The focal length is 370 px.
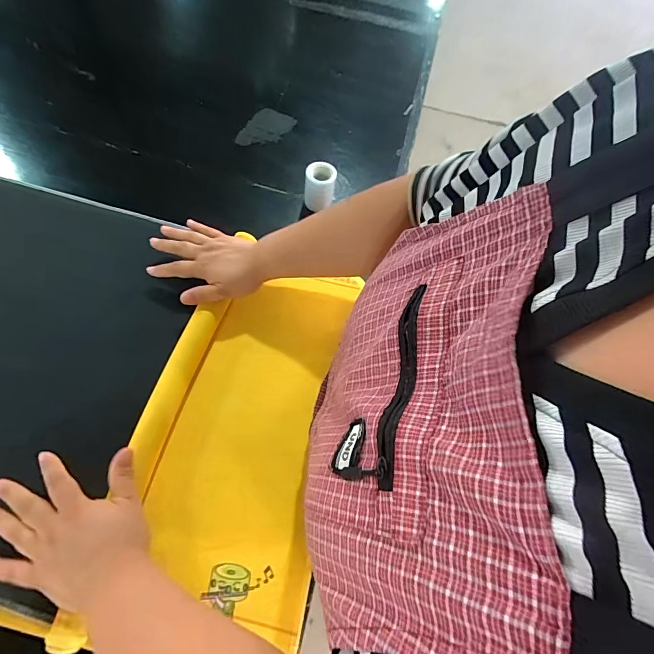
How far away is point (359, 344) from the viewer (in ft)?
1.001

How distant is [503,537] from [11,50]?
1.247 m

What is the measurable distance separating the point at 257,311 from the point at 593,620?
47.2 cm

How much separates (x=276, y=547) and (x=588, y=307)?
403 mm

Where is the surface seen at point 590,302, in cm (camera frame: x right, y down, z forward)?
(12.0, -1.2, 17.5)

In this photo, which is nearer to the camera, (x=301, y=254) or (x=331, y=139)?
(x=301, y=254)

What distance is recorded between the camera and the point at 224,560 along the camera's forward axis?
16.47 inches

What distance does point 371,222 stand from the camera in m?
0.450

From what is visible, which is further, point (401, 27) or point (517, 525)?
point (401, 27)

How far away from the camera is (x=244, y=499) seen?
439mm

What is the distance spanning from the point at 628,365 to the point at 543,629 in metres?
0.101

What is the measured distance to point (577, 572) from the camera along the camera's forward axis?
135mm

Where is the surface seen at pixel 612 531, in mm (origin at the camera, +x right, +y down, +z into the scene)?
(96, 69, 132)

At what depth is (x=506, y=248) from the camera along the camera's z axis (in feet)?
0.741

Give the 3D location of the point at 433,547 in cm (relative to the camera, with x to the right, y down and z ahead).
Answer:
(4.8, 9.9, 17.5)

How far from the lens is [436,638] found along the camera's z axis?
16.2 cm

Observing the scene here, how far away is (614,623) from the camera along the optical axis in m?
0.123

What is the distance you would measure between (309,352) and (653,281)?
0.409 metres

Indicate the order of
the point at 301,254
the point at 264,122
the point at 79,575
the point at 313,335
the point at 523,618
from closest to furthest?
1. the point at 523,618
2. the point at 79,575
3. the point at 301,254
4. the point at 313,335
5. the point at 264,122

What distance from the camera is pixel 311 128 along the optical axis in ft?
2.544

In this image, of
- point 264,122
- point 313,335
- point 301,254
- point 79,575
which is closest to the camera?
point 79,575

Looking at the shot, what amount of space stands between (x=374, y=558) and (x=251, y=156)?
699 millimetres

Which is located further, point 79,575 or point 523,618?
point 79,575
